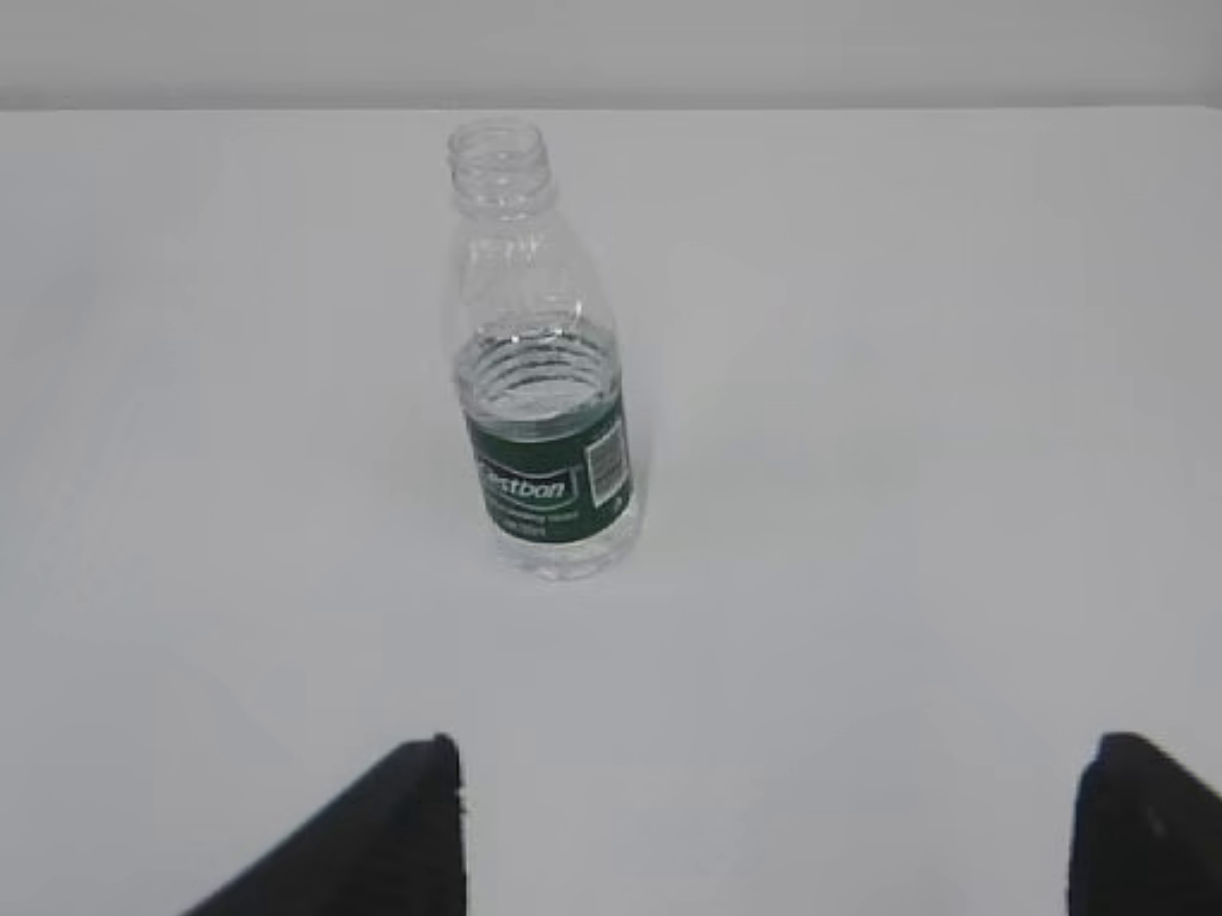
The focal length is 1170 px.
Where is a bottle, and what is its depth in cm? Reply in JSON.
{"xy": [534, 328], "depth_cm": 39.0}
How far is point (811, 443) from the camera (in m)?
0.518
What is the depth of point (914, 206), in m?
0.645
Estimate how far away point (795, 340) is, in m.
0.567
